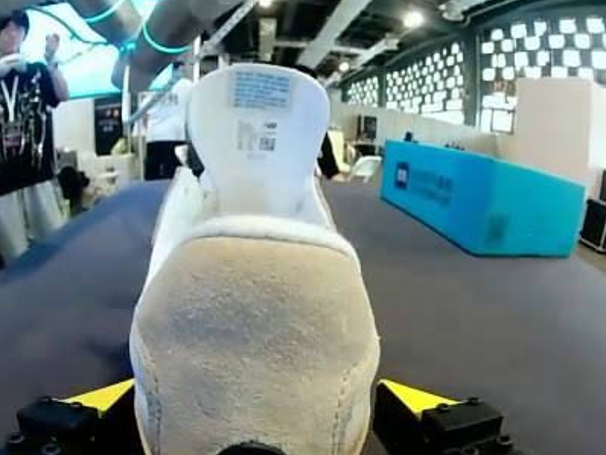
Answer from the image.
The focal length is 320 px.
Where along the depth axis is point (102, 72), counting from the camera (metres)? Format: JSON -> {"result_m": 1.43}
Report the depth value at point (5, 253). Give it in metres. Format: JSON -> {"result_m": 1.03}
Depth estimate for point (504, 149), please. Give it in metres. Format: JSON -> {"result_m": 5.49}
Depth check: is point (104, 114) in front of point (393, 187) from the camera's point of view? Format: JSON -> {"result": false}
